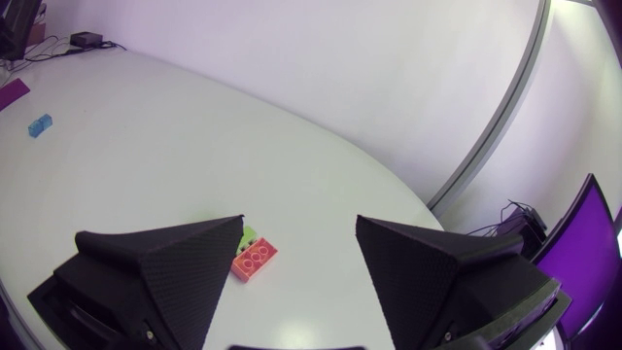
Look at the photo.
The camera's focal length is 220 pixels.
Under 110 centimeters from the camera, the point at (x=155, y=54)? Yes
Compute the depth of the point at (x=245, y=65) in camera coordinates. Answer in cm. 71.8 centimeters
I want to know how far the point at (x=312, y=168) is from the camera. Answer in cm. 53.6 centimeters
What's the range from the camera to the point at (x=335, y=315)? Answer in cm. 25.4 centimeters
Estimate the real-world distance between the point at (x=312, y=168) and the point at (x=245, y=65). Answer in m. 0.465 meters
